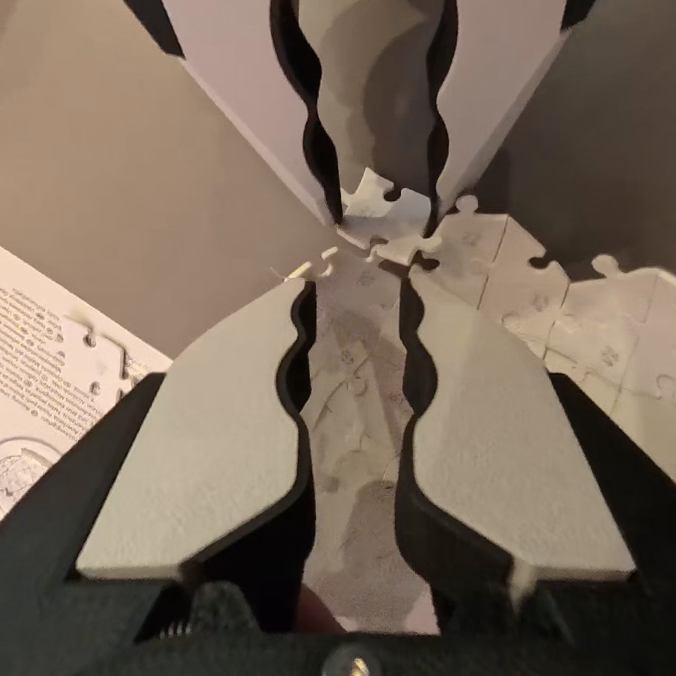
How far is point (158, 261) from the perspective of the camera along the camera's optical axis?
7.49 inches

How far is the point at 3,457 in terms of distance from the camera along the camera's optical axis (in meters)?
0.223

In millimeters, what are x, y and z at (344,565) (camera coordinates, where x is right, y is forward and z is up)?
(3, 193, -85)

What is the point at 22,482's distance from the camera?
0.224 m

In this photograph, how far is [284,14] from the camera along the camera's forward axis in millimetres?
96

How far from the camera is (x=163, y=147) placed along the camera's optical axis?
18.1 centimetres

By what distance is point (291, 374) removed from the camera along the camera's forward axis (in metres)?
0.097

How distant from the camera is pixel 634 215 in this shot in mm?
146

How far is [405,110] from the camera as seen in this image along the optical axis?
0.157 m

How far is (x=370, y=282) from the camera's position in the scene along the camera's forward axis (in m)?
0.165

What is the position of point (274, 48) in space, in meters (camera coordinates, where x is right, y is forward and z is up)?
(-0.012, 0.094, 0.054)

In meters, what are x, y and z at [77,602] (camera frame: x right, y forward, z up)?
(-0.030, 0.061, -0.030)
